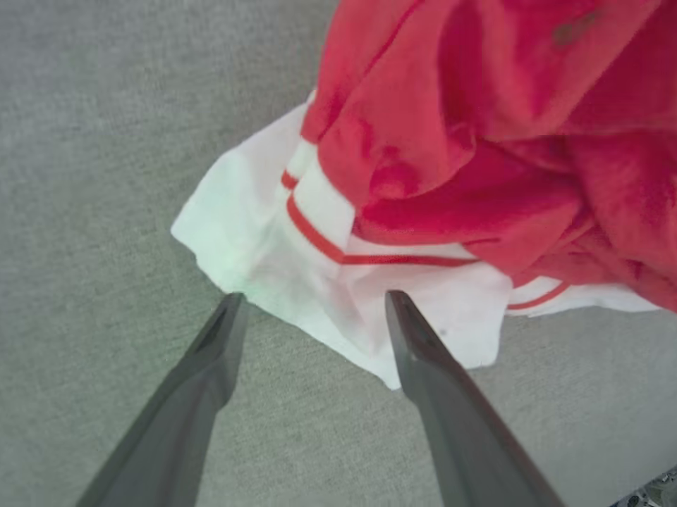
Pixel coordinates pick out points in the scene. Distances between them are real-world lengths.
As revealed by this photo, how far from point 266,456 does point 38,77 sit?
0.183 m

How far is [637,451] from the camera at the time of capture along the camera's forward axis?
218mm

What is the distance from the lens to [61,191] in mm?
125

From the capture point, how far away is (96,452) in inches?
5.60

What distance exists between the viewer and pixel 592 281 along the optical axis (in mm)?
145

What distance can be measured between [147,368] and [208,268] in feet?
0.168

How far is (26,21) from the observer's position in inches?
4.64

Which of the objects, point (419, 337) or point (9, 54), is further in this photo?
point (9, 54)

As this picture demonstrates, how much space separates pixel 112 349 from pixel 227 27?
0.137 m

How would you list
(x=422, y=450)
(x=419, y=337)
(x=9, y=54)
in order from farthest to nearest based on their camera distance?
(x=422, y=450) → (x=9, y=54) → (x=419, y=337)

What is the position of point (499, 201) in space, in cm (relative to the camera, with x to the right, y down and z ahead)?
(5.5, -1.8, 12.0)

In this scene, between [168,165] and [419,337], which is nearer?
[419,337]

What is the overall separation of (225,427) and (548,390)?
16.4 centimetres

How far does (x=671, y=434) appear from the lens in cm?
22.3

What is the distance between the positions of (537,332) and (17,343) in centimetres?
23.3

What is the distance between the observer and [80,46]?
12.2cm

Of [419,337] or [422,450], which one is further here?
[422,450]

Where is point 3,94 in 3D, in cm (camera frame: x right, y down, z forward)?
(-12.7, -6.1, 11.8)

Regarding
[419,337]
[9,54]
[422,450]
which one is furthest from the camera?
[422,450]

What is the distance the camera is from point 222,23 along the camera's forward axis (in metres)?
0.130

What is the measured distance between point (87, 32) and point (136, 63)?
0.022m

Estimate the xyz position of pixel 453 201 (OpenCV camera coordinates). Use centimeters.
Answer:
(3.9, -1.8, 11.9)

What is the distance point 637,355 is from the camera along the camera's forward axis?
19.8cm
